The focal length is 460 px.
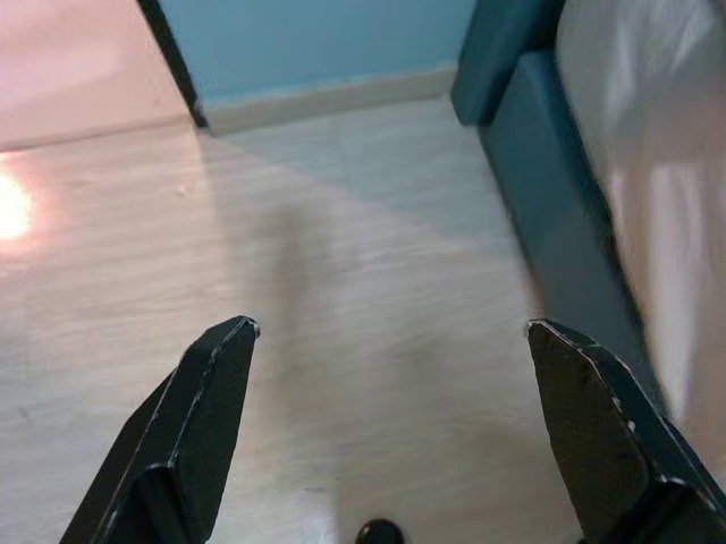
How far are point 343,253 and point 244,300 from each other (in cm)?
18.4

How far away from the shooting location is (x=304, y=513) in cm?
61.4

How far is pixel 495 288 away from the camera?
0.793 meters

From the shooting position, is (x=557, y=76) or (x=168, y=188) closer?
(x=557, y=76)

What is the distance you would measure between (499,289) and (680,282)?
37.6 centimetres

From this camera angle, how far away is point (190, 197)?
0.830m

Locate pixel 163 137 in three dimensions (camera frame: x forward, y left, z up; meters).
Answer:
(0.882, 0.389, 0.255)

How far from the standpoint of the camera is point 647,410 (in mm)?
73

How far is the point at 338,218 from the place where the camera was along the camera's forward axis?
0.824 m

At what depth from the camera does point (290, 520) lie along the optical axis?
0.610 meters

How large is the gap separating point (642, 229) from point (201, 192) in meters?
0.696

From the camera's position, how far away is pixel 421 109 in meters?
0.923

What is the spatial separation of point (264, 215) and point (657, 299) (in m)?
0.610

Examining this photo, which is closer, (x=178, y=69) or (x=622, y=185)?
(x=622, y=185)

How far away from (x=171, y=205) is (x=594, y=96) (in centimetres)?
68.4

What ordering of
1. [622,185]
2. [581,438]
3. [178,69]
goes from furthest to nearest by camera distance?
[178,69] → [622,185] → [581,438]

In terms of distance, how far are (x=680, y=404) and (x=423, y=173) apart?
560 millimetres

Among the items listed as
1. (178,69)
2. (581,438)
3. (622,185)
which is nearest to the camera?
(581,438)

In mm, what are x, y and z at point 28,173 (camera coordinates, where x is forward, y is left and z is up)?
(840, 619, 177)

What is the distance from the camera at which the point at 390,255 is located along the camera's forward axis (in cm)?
80.5

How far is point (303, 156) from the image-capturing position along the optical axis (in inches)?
34.29

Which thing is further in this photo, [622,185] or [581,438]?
[622,185]

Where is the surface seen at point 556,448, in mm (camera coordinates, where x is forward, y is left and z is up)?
(94, -39, -37)
